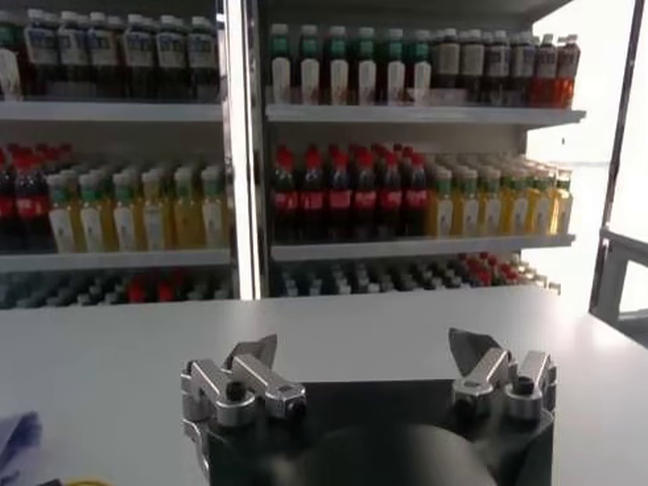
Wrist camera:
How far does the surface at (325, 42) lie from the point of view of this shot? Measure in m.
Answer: About 1.12 m
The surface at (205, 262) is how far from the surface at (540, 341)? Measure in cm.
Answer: About 85 cm
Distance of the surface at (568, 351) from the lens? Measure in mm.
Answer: About 487 mm
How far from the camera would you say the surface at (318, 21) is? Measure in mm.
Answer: About 1346 mm
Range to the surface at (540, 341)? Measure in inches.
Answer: About 20 in
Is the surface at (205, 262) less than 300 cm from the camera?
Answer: Yes
